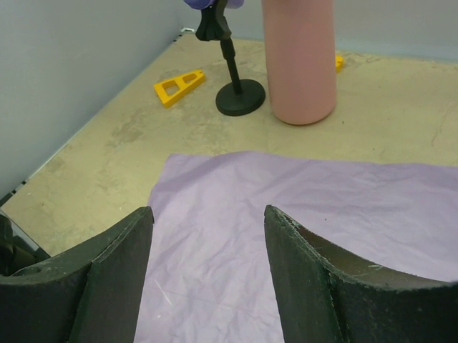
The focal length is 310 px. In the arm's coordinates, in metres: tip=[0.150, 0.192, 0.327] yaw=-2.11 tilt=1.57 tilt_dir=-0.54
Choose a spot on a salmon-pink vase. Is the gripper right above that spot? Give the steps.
Salmon-pink vase: pixel (298, 19)
Where the gripper would land: below the picture
Offset right in the picture ≈ 0.115 m
Offset up in the picture ≈ 0.380 m
Picture right, in the arm's axes = (cos(yaw), sin(yaw)) = (cos(-2.11), sin(-2.11)) = (-0.513, -0.858)
Picture up, in the arm's axes = (-sin(yaw), cos(yaw)) = (0.858, -0.513)
Move = offset right × picture right + offset up × picture up = 0.115 × (-0.513, -0.858) + 0.380 × (0.858, -0.513) = (0.267, -0.294) m
Target = tip + move = (0.150, 0.192) + (0.267, -0.294) = (0.417, -0.102) m
Length of the move = √(0.267² + (-0.294)²) = 0.397 m
Lined up (within 0.02 m)? 0.397 ≥ 0.02, so no
